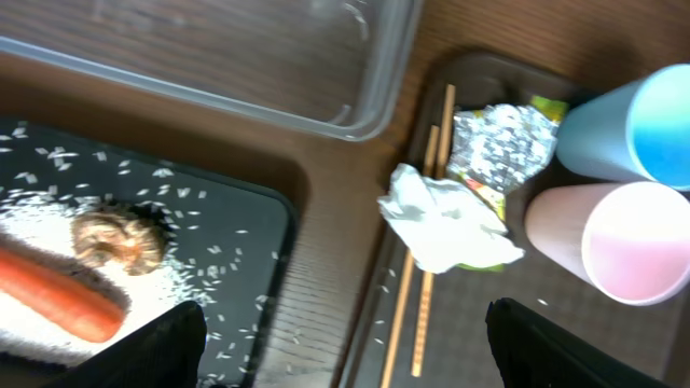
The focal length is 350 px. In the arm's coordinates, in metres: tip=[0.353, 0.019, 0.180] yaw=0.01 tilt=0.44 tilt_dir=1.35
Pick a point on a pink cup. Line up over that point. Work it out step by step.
Pink cup: at (609, 227)
Where the gripper would land: (320, 230)
Error right in the image ≈ 0.204 m
Error up in the image ≈ 0.007 m
Image right, in the arm's axes = (cos(yaw), sin(yaw)) = (cos(0.01), sin(0.01)) = (1.000, 0.010)
Image up, in the arm's axes = (-sin(yaw), cos(yaw)) = (-0.010, 1.000)
Move = error right × image right + error up × image up = 0.204 × (1.000, 0.010) + 0.007 × (-0.010, 1.000) = (0.204, 0.009) m
New position = tip + move = (0.353, 0.019) + (0.204, 0.009) = (0.557, 0.028) m
Distance to move = √(0.204² + 0.009²) = 0.204 m
Lined up before moving (within 0.02 m)? 0.204 ≥ 0.02, so no
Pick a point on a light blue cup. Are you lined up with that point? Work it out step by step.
Light blue cup: at (623, 134)
Where the gripper would land: (320, 230)
Error right in the image ≈ 0.182 m
Error up in the image ≈ 0.069 m
Image right, in the arm's axes = (cos(yaw), sin(yaw)) = (cos(0.01), sin(0.01)) = (1.000, 0.010)
Image up, in the arm's axes = (-sin(yaw), cos(yaw)) = (-0.010, 1.000)
Move = error right × image right + error up × image up = 0.182 × (1.000, 0.010) + 0.069 × (-0.010, 1.000) = (0.181, 0.071) m
New position = tip + move = (0.353, 0.019) + (0.181, 0.071) = (0.534, 0.090) m
Distance to move = √(0.181² + 0.071²) = 0.194 m
Lined up (within 0.02 m)? 0.194 ≥ 0.02, so no
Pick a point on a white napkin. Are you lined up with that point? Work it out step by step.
White napkin: at (451, 231)
Where the gripper would land: (320, 230)
Error right in the image ≈ 0.093 m
Error up in the image ≈ 0.004 m
Image right, in the arm's axes = (cos(yaw), sin(yaw)) = (cos(0.01), sin(0.01)) = (1.000, 0.010)
Image up, in the arm's axes = (-sin(yaw), cos(yaw)) = (-0.010, 1.000)
Move = error right × image right + error up × image up = 0.093 × (1.000, 0.010) + 0.004 × (-0.010, 1.000) = (0.093, 0.005) m
New position = tip + move = (0.353, 0.019) + (0.093, 0.005) = (0.446, 0.024) m
Distance to move = √(0.093² + 0.005²) = 0.093 m
Lined up (within 0.02 m)? 0.093 ≥ 0.02, so no
